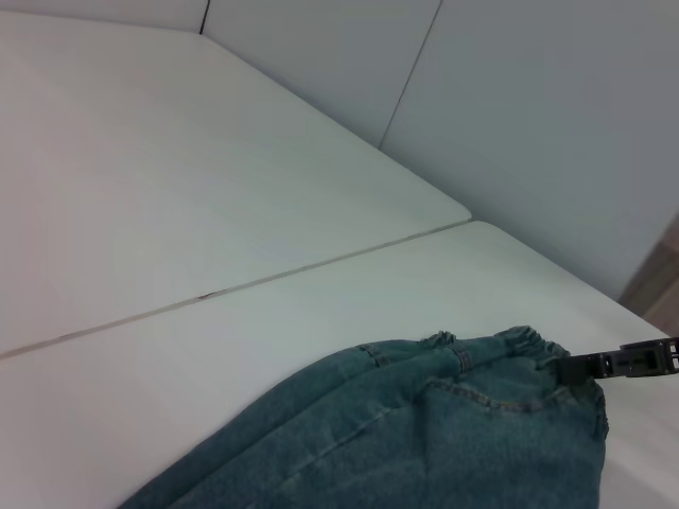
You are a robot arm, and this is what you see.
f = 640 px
**Compute the depth of pixel (331, 467) in camera coordinates. (in m)**
0.378

**Guess how far pixel (674, 83) is from the lens. (in m)**
0.707

**Tell me which of pixel (479, 460) and pixel (463, 126) is more distant from the lens.**
pixel (463, 126)

